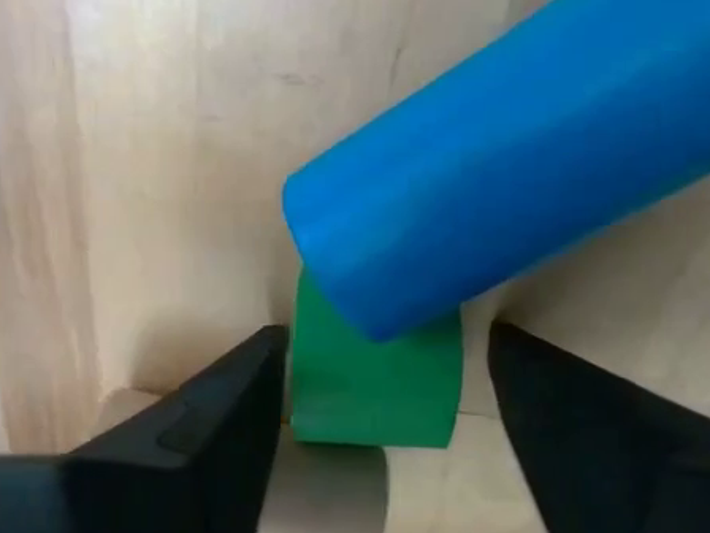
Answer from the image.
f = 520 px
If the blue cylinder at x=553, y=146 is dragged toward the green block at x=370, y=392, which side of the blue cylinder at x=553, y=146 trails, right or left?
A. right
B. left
A

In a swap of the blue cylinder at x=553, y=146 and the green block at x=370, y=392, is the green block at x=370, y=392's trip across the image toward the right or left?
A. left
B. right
B

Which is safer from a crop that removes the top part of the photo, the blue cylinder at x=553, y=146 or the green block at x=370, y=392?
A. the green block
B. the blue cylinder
A

